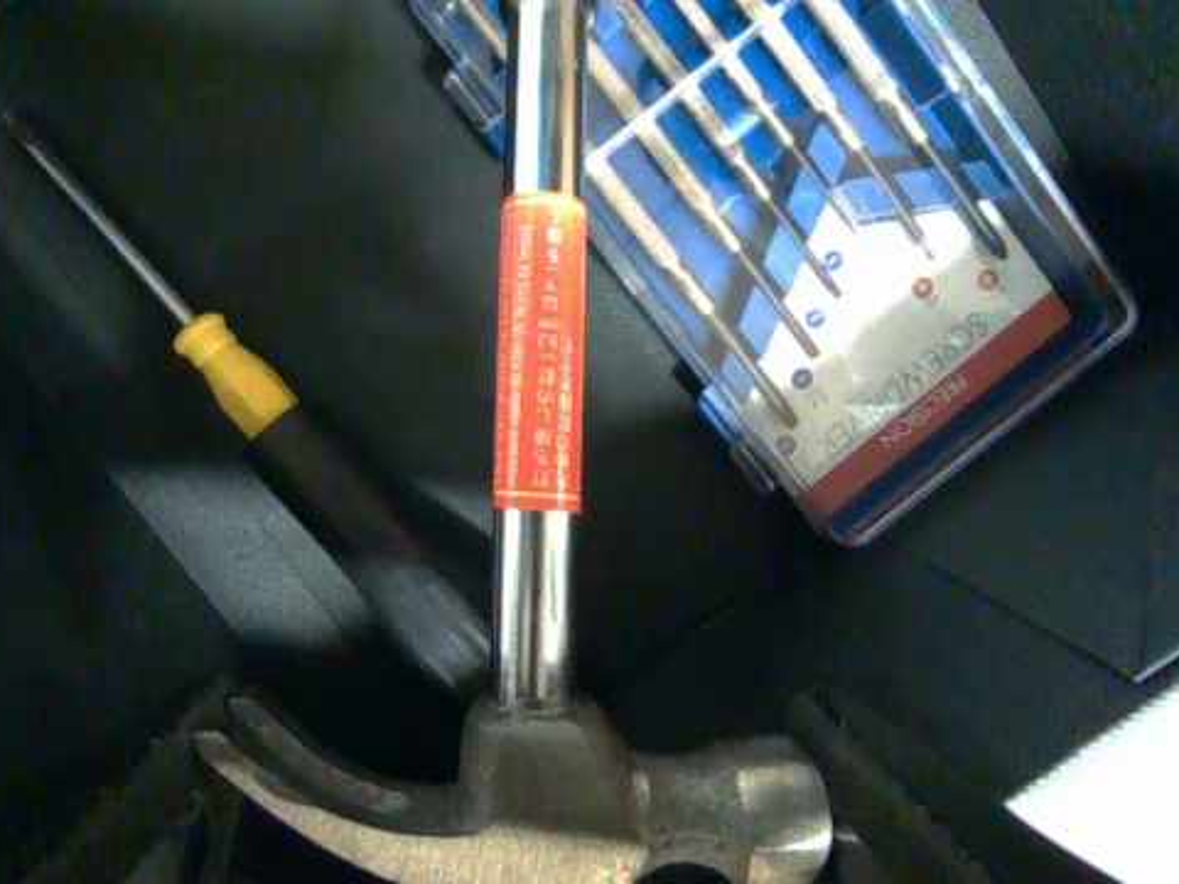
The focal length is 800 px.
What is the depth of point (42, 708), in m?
0.108
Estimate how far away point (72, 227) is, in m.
0.149
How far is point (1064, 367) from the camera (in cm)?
15.2
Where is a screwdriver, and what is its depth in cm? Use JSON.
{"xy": [416, 585], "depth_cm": 14.4}
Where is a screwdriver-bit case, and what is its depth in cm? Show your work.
Location: (838, 232)
Endpoints: (658, 323), (993, 94)
Size in pixels = sqrt((993 - 658)^2 + (323 - 94)^2) = 406 px
Real size: about 7.4 cm
Depth = focal length * real size / size in pixels = 800 * 7.4 / 406 = 14.6 cm
